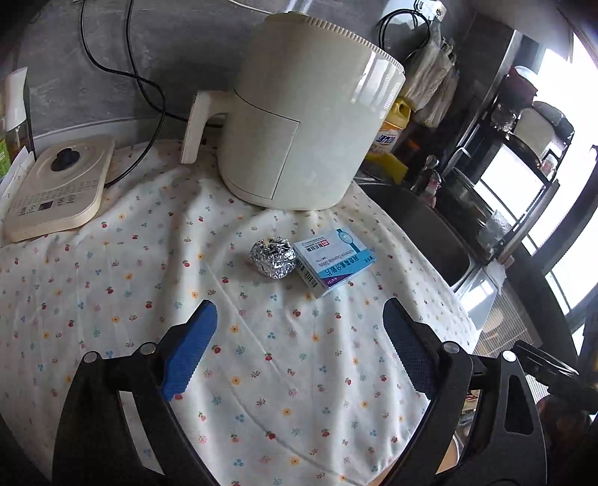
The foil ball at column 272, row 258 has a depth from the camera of 23.2 centimeters.
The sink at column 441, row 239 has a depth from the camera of 58.3 centimeters.
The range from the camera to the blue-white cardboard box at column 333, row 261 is 26.0 centimeters.
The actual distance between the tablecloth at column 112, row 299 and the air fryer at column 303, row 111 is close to 27.2 centimeters.
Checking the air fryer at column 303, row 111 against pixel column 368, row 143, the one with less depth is the air fryer at column 303, row 111.
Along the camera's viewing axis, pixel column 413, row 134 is 65.2 centimeters out.
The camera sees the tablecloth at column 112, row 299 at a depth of 15.8 centimeters.
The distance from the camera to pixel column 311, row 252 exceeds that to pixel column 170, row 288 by 6.8 centimeters.
